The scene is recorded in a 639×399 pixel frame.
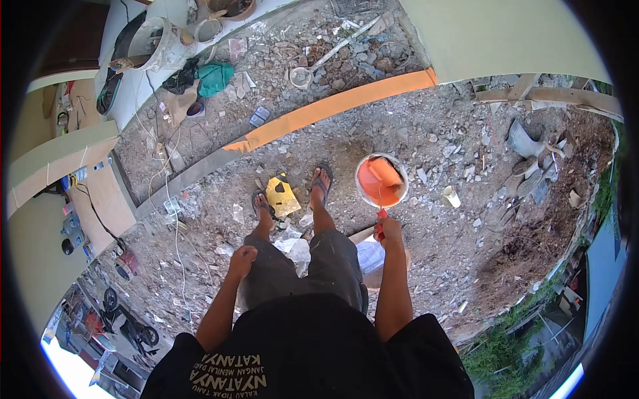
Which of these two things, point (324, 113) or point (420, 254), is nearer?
point (324, 113)

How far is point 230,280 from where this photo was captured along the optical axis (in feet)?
1.60

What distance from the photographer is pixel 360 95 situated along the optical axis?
3.386 ft

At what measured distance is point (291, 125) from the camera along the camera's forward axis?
1.09 meters

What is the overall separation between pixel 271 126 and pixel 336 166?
44.2 centimetres

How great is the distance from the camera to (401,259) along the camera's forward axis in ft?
1.63

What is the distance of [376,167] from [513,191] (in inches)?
47.31

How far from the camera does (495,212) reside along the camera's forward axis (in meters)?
1.17

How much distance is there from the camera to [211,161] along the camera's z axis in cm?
115.9

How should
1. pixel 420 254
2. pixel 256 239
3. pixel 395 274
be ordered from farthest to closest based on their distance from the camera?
1. pixel 420 254
2. pixel 256 239
3. pixel 395 274

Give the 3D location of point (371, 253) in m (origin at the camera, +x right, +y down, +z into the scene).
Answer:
(0.329, 0.351, 1.309)

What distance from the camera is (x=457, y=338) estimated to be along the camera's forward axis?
2.33m

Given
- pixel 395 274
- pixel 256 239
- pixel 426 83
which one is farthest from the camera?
pixel 426 83

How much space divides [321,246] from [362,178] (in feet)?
1.84

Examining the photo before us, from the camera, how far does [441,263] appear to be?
1393 millimetres

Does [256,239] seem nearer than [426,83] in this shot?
Yes

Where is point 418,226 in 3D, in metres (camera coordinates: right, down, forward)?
(0.639, 0.169, 1.240)

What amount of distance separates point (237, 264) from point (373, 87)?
110.0 cm

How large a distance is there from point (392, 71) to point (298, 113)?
644mm

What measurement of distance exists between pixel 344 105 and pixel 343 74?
20.0 centimetres

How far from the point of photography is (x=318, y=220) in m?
0.97

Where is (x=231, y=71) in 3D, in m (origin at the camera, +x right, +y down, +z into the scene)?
(-0.547, -0.785, 0.971)
